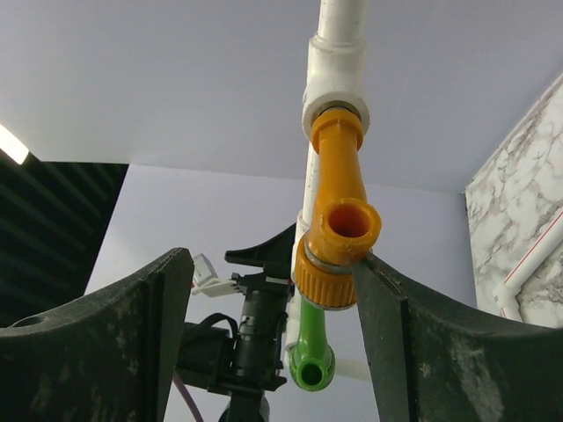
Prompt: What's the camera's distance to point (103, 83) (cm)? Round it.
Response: Approx. 71 cm.

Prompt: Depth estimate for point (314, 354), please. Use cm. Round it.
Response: Approx. 24 cm.

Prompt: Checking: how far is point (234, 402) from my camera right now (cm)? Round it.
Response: Approx. 39 cm.

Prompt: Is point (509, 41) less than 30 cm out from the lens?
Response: No.

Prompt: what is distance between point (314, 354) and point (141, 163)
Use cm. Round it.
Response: Approx. 89 cm.

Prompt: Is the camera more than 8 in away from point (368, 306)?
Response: No.

